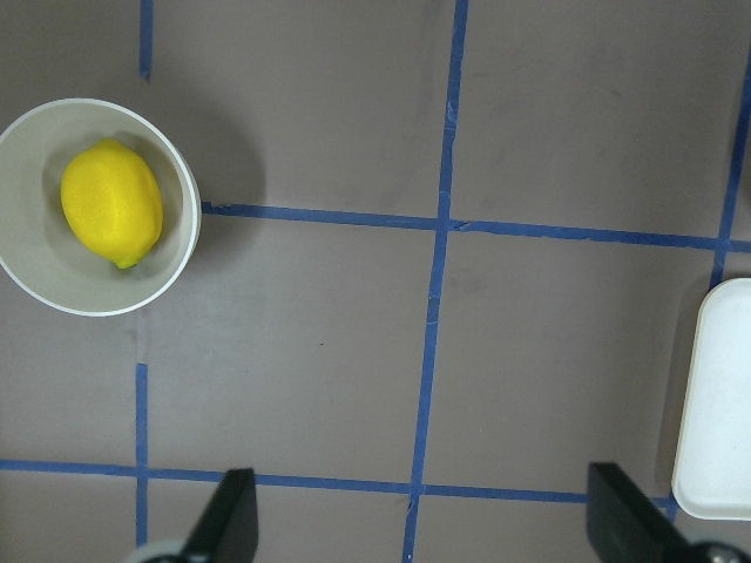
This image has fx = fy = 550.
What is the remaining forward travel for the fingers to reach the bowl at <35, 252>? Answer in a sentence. Counting only the direction the gripper points, the bowl at <35, 252> is ahead of the jaw tips by 25.5 cm.
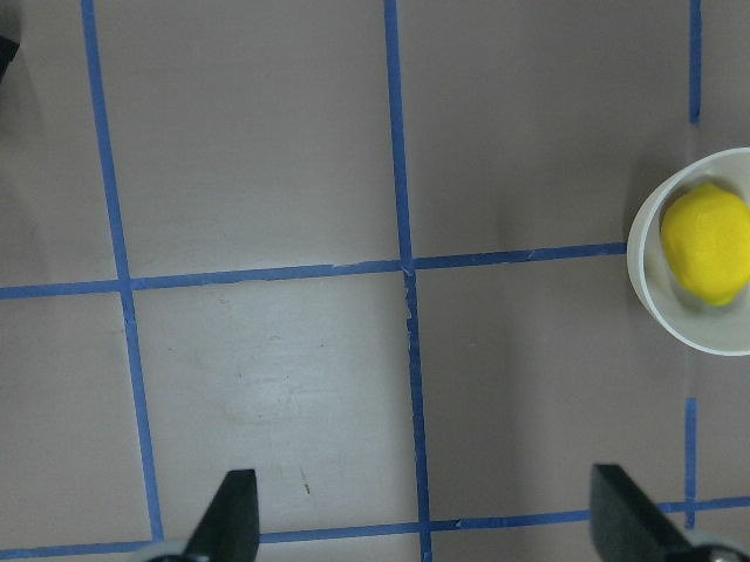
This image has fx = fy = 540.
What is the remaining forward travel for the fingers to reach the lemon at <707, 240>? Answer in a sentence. Counting only the direction the gripper points, the lemon at <707, 240> is ahead of the jaw tips by 25.2 cm.
